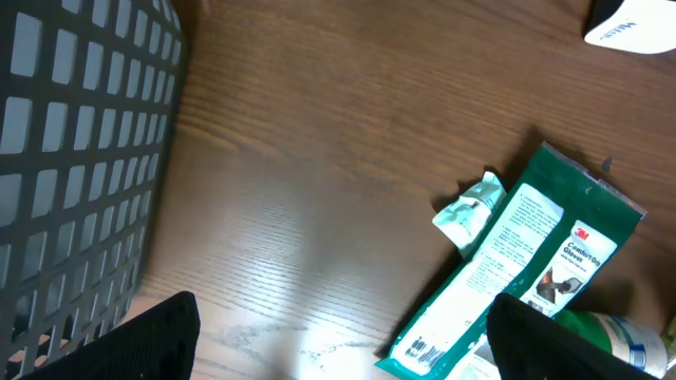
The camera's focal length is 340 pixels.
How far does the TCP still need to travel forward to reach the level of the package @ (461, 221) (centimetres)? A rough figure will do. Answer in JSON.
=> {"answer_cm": 24}
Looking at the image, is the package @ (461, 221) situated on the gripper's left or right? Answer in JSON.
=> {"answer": "right"}
